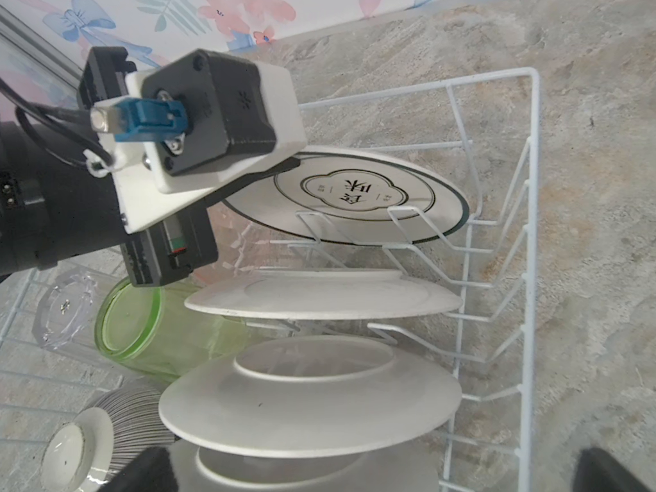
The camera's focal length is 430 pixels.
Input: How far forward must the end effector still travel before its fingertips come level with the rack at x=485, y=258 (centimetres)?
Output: 23.7 centimetres forward.
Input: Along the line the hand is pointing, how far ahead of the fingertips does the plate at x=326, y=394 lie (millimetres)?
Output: It's 96 millimetres.
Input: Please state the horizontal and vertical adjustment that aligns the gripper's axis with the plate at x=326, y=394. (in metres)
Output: You'd move 0.021 metres left and 0.081 metres down.
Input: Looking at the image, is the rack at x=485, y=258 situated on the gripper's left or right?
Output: Right!
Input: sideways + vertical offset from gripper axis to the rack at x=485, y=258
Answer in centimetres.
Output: The gripper should go 9.4 centimetres right and 9.3 centimetres down.
